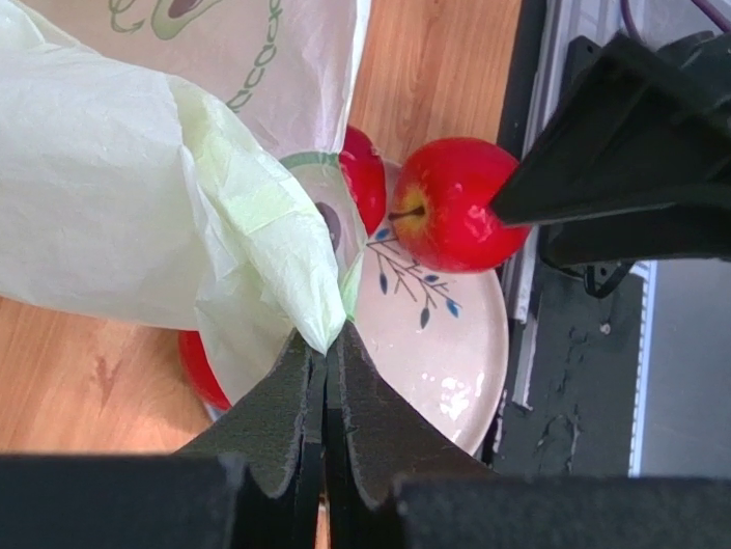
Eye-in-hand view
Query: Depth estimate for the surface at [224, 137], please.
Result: 0.135 meters
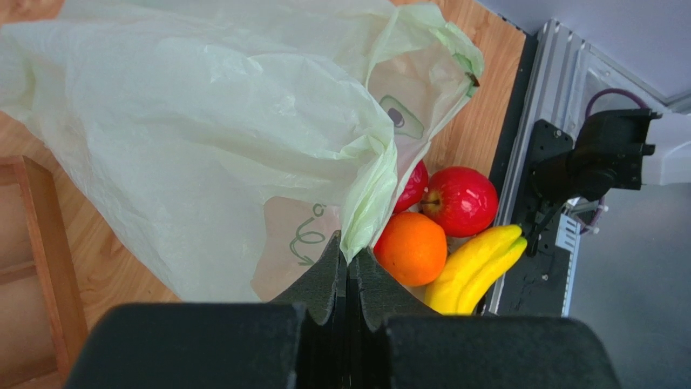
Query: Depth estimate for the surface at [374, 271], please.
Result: 0.101 meters
